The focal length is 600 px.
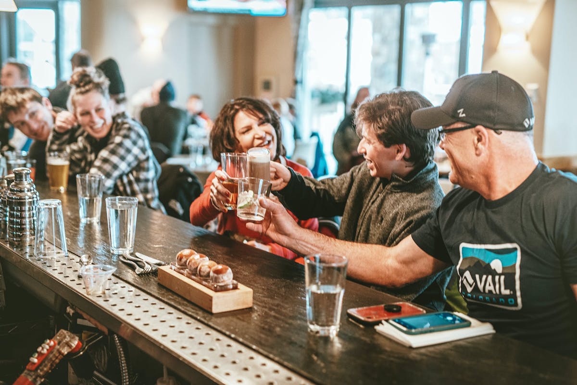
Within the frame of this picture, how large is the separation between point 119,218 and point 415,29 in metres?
8.26

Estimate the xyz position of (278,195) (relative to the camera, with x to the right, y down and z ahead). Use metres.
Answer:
(-0.04, 0.01, 2.27)

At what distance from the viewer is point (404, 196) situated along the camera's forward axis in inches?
78.0

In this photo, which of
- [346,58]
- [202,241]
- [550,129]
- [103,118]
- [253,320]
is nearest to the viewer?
[253,320]

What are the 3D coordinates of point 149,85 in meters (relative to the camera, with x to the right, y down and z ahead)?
(-2.29, -1.77, 9.93)

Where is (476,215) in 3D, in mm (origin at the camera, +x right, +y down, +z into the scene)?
(508, 61, 1623)

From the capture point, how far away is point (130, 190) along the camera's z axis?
10.2 ft

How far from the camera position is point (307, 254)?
1.84 metres

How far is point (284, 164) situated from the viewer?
2.55m

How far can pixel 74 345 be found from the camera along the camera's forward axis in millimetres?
1421

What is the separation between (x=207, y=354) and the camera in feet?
3.77

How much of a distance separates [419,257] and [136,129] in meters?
1.88

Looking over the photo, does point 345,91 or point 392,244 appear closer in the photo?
point 392,244

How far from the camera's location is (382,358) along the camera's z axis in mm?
1126

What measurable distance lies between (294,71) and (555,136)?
4.84m

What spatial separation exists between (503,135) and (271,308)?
74 centimetres

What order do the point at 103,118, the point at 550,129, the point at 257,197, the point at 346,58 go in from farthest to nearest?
the point at 346,58, the point at 550,129, the point at 103,118, the point at 257,197

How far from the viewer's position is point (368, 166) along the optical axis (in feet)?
6.82

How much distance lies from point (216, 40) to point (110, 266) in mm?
9458

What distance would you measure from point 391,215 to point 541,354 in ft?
2.82

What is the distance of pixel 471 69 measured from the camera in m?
8.54

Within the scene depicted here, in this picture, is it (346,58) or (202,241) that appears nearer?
(202,241)

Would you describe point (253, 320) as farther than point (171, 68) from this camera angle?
No
